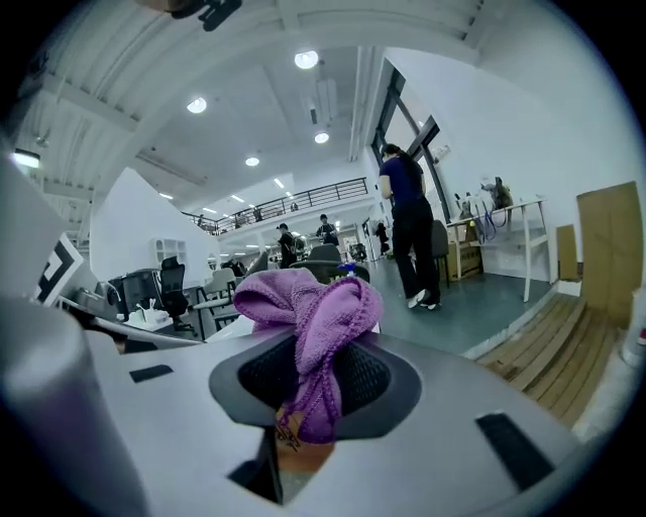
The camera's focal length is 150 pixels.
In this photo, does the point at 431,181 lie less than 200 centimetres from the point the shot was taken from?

no

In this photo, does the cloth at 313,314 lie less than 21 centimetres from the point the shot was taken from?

yes

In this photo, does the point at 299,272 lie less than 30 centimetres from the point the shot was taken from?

yes

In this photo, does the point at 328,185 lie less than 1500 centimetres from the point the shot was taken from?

yes

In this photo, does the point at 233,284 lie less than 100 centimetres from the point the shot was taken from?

no

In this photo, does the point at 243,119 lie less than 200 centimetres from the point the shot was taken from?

no

